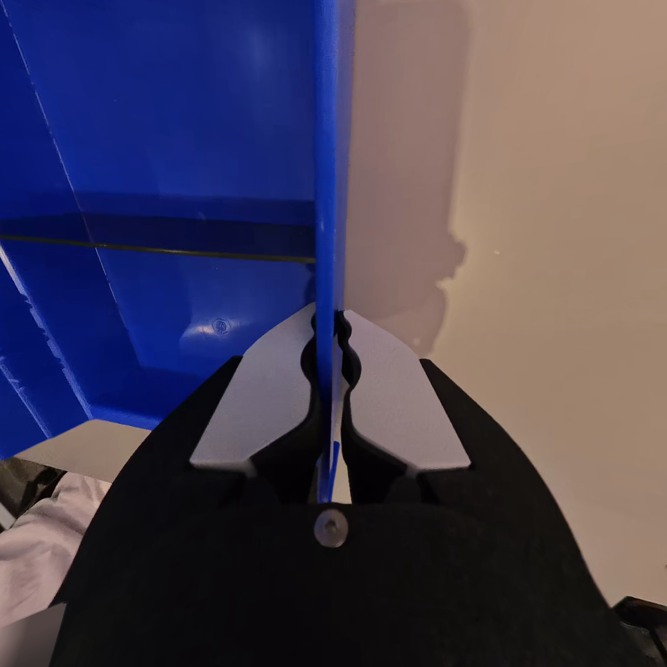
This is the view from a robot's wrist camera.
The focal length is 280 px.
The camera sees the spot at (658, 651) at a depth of 46.4 inches.
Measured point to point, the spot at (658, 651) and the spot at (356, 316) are 86.3 inches apart.
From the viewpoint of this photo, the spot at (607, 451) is 7.7 inches away.
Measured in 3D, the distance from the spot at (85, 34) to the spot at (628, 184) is 10.6 inches.
